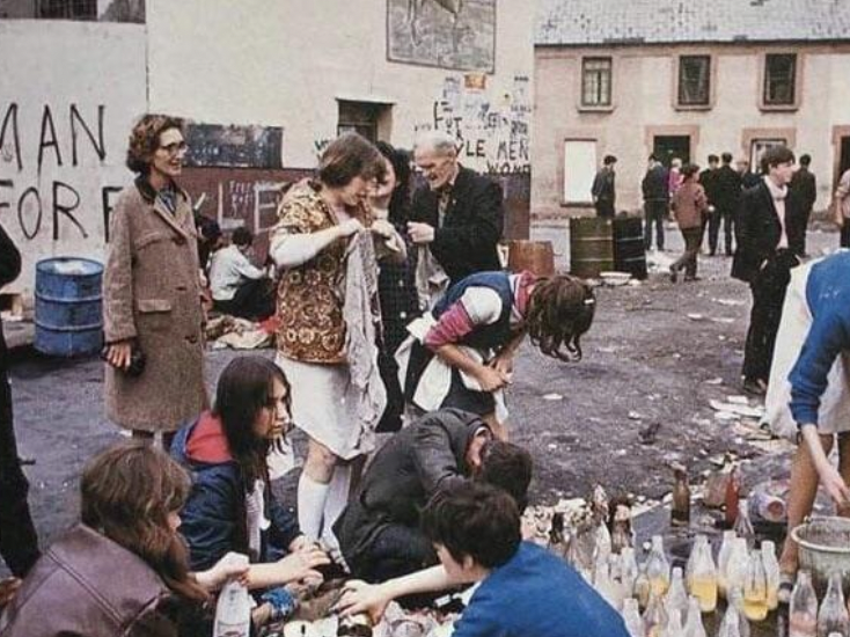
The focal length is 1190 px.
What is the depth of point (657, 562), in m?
4.13
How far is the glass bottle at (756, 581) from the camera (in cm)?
413.3
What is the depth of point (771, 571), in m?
4.14
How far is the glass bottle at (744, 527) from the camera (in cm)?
452.0
